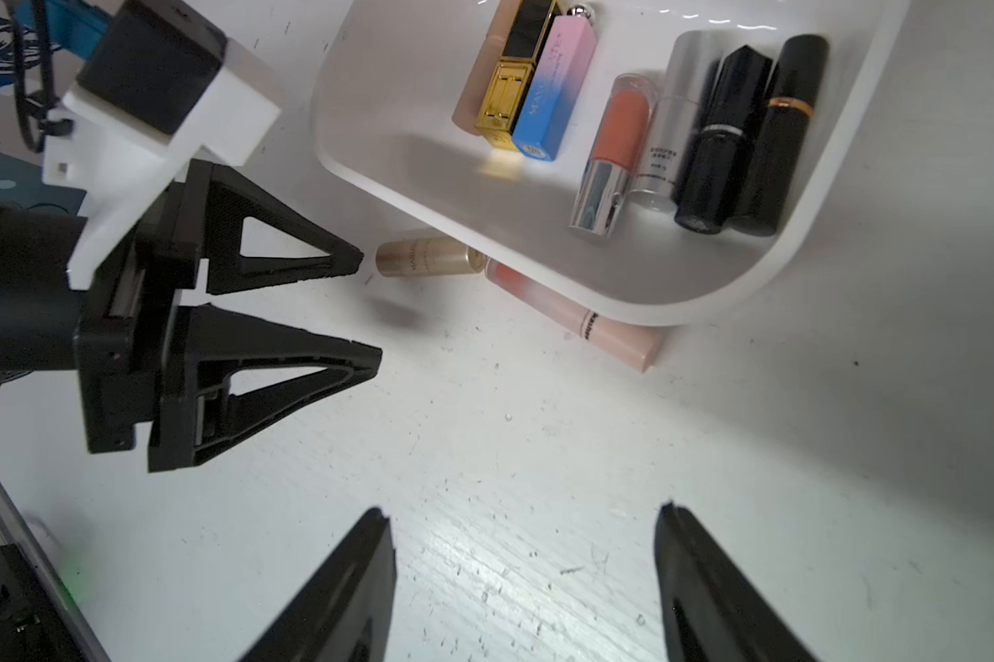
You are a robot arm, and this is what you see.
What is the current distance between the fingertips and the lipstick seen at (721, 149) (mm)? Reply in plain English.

The gap from the gripper tips to the lipstick seen at (721, 149) is around 166 mm.

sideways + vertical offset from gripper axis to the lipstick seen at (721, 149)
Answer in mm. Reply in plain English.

The sideways and vertical offset from the gripper's axis to the lipstick seen at (721, 149) is 86 mm to the right and 46 mm up.

